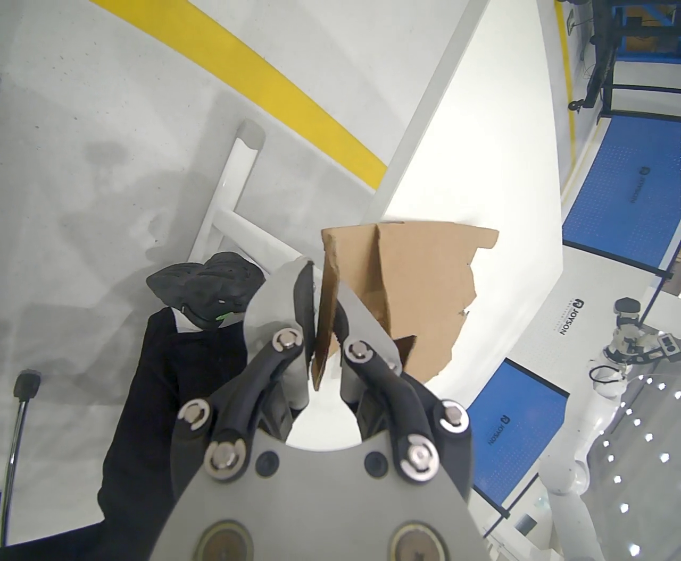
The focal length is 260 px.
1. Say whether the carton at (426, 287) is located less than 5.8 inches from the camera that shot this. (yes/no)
no
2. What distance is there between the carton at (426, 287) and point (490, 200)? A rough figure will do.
5 inches
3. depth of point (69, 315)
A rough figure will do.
22 inches
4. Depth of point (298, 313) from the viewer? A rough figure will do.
4 inches
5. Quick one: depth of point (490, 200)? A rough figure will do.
10 inches
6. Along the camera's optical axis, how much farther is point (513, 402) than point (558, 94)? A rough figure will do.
39 inches
